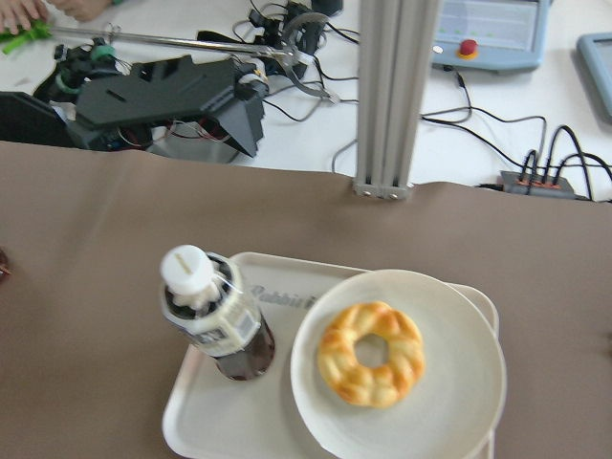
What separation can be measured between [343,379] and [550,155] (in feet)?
1.627

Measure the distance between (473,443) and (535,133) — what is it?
0.527 meters

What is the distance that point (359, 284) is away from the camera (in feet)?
1.566

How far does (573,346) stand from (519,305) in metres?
0.061

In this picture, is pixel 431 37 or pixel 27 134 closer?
pixel 431 37

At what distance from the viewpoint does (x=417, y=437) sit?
16.06 inches

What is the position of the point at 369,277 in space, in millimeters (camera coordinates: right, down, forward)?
(67, 53, 475)

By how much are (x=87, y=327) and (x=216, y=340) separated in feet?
0.773

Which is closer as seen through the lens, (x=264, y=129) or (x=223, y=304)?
(x=223, y=304)

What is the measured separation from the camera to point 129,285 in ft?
1.762

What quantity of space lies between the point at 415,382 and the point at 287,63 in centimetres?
58.4

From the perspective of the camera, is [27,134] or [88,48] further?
[88,48]

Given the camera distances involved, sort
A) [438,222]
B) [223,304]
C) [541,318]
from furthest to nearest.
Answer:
[438,222] > [541,318] > [223,304]

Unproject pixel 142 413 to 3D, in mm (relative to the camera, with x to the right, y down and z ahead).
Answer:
(-169, 191, 455)

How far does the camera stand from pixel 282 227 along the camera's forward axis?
1.827 feet

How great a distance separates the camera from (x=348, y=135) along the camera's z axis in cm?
77.3

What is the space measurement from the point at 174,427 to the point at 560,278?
434 mm

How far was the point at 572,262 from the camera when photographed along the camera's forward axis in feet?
1.602

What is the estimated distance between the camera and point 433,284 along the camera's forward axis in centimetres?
45.7

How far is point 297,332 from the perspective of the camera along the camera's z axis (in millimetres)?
481

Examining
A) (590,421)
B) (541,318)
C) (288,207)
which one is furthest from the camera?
(288,207)

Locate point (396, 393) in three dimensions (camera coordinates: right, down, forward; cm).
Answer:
(8.3, 15.3, 40.9)

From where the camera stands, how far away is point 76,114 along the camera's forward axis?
699mm
